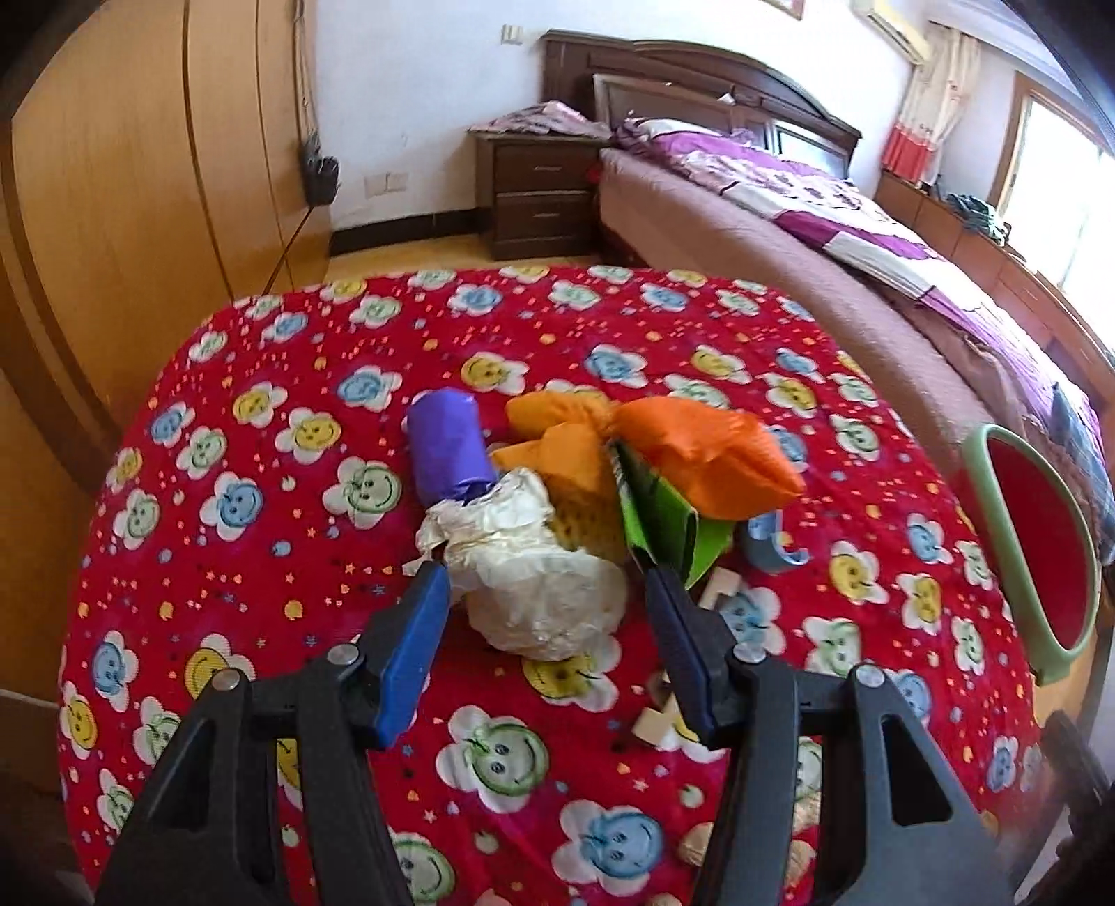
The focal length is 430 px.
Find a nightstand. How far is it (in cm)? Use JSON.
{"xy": [536, 196], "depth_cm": 135.9}
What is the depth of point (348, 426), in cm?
20.5
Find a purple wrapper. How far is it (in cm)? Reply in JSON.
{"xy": [451, 461], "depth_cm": 16.3}
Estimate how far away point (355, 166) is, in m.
1.29
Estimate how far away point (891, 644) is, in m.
0.14
